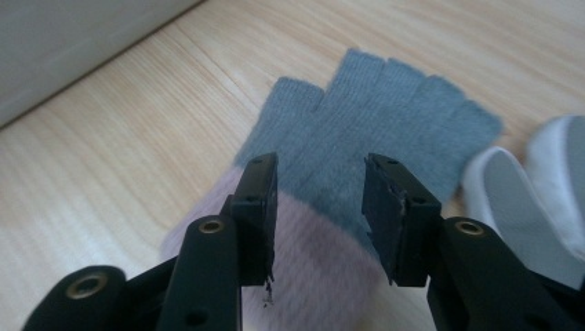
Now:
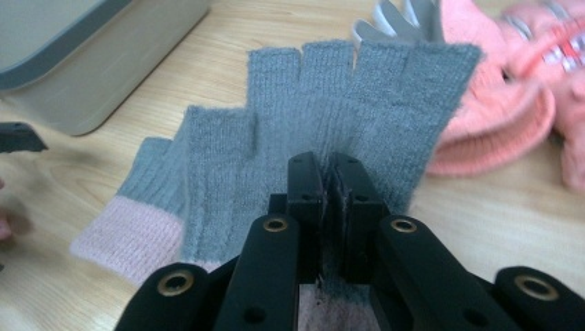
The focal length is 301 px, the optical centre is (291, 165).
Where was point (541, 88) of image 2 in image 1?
out of view
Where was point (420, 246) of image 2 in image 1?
on the gripper
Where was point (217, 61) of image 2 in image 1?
[187, 106]
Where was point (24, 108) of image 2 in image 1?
out of view
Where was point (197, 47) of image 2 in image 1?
[170, 59]
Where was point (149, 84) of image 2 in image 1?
[57, 110]
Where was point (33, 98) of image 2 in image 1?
out of view
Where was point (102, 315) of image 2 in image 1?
out of view
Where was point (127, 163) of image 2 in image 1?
out of view
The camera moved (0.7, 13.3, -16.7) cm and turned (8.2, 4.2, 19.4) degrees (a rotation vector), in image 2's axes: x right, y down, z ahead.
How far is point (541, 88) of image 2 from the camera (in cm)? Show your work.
Match in image 1: out of view, so can't triangulate
Estimated depth ≈ 19.3 cm
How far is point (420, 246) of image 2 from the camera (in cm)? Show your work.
Match in image 1: it moves with the camera, so can't triangulate
Estimated depth ≈ 6.2 cm
